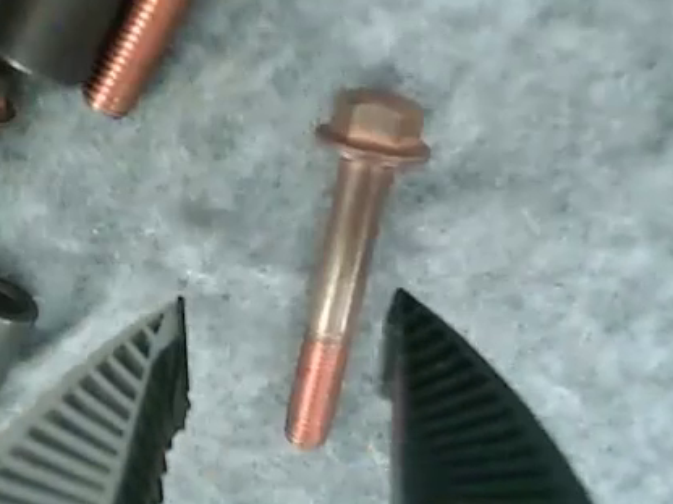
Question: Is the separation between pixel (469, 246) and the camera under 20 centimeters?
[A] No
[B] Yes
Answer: B

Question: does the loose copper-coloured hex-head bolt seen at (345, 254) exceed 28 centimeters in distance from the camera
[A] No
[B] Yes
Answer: A

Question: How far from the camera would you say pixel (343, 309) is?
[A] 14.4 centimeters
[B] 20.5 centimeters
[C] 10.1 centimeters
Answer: A

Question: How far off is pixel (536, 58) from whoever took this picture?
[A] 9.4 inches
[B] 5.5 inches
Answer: B

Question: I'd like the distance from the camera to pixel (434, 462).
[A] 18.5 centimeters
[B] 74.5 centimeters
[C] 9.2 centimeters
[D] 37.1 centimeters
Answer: C

